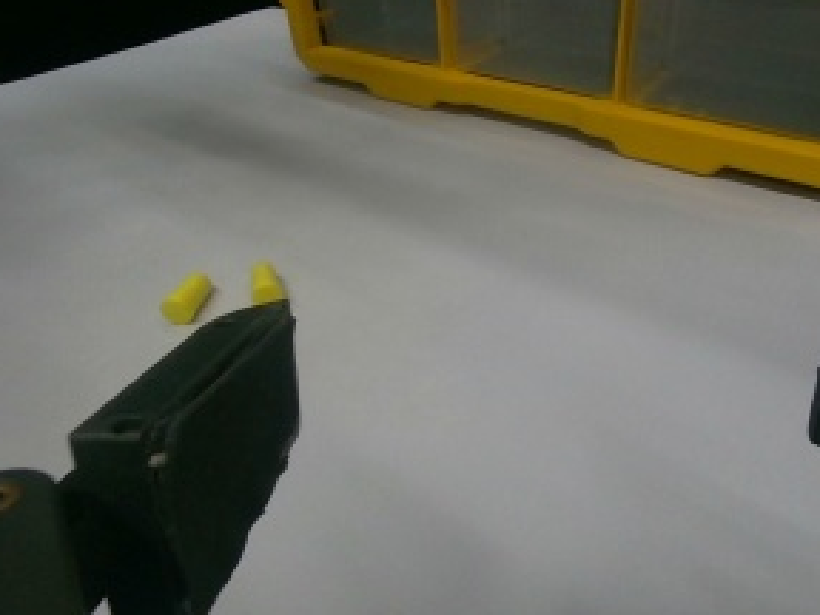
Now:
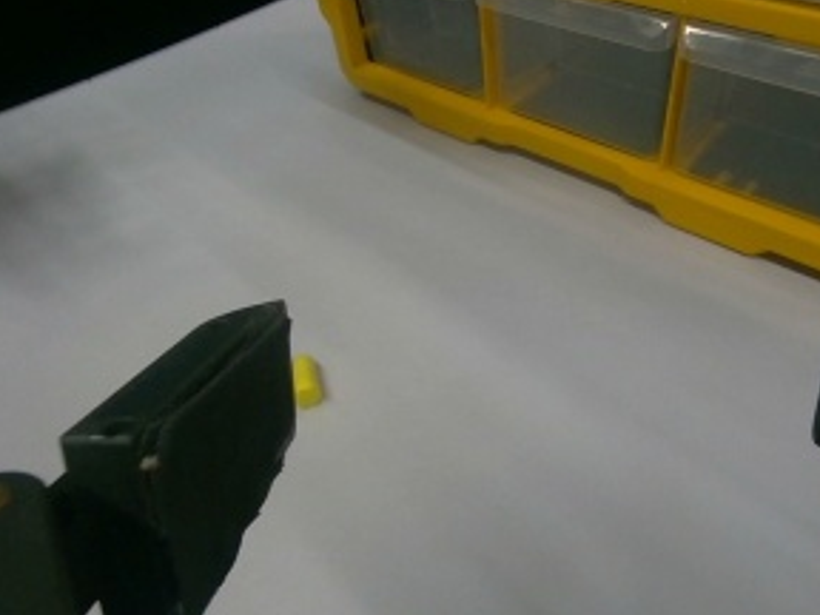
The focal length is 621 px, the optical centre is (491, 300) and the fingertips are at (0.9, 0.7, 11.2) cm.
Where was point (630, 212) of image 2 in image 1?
[588, 152]
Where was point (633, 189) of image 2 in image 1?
[590, 127]
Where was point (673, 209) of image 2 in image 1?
[630, 139]
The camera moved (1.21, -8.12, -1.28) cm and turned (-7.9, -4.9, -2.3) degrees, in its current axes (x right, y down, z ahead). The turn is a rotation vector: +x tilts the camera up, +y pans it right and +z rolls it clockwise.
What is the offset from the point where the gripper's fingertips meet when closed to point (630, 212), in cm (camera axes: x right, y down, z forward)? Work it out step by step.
Match in image 1: (588, 152)
Lens distortion: small
Corrected for the turn = (588, 152) rotated by (7.9, 4.9, 2.3) degrees = (657, 60)
Shift in y = 60 - 212 = -152 px
Pixels from centre = 60 - 300 = -240 px
Depth = (focal length × move down - pixels from centre × move ahead) / shift = (621 × (-8.12) - (-240) × (-1.28)) / (-152) = (-5042.52 - 307.2) / (-152) = -5349.72 / (-152) = 35.2 cm
Right of the camera = (x - centre x) × depth / focal length = (630 - 491) × 35.2 / 621 = 7.9 cm
Down from the camera = (y - centre y) × depth / focal length = (212 - 300) × 35.2 / 621 = -5.0 cm
From the fingertips = (right, down, depth) - fingertips = (7.9, -5.0, 35.2) - (0.9, 0.7, 11.2) = (7.0, -5.7, 24.0) cm
If I closed now, would that point be between the fingertips? no
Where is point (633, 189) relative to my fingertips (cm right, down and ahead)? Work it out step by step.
Match in image 1: (590, 127)
Lens distortion: small
Corrected for the turn = (590, 127) rotated by (7.9, 4.9, 2.3) degrees = (661, 32)
Shift in y = 32 - 189 = -157 px
Pixels from centre = 32 - 300 = -268 px
Depth = (focal length × move down - pixels from centre × move ahead) / shift = (621 × (-8.12) - (-268) × (-1.28)) / (-157) = (-5042.52 - 343.04) / (-157) = -5385.56 / (-157) = 34.3 cm
Right of the camera = (x - centre x) × depth / focal length = (633 - 491) × 34.3 / 621 = 7.8 cm
Down from the camera = (y - centre y) × depth / focal length = (189 - 300) × 34.3 / 621 = -6.1 cm
From the fingertips = (right, down, depth) - fingertips = (7.8, -6.1, 34.3) - (0.9, 0.7, 11.2) = (6.9, -6.8, 23.1) cm
If I closed now, would that point be between the fingertips? no
